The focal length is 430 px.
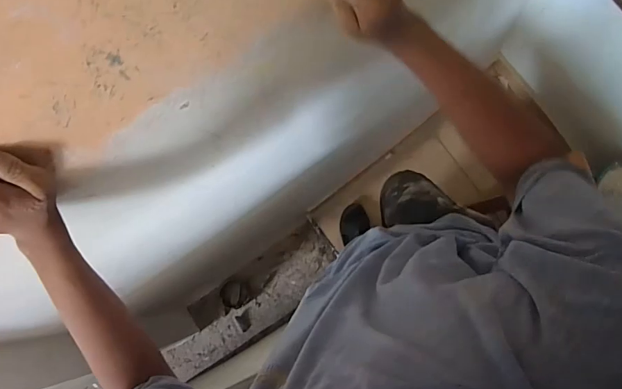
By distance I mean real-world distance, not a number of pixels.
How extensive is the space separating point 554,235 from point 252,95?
1.147 feet

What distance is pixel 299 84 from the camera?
517mm

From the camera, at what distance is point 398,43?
0.416 meters

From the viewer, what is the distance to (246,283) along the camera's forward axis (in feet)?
5.902

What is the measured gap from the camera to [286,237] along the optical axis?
172.1cm

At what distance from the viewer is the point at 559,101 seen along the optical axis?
150.5cm

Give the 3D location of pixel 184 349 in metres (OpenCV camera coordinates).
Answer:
(-0.551, 0.724, 1.809)

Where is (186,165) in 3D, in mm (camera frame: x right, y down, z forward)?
(-163, -37, 540)

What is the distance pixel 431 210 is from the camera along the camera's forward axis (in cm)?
73.2

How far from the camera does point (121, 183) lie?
1.470 feet

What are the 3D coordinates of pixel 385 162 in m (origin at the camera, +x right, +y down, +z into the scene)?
(0.284, -0.117, 1.595)

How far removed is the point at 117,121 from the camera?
347mm

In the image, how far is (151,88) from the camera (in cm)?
34.4

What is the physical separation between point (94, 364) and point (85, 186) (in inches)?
7.59
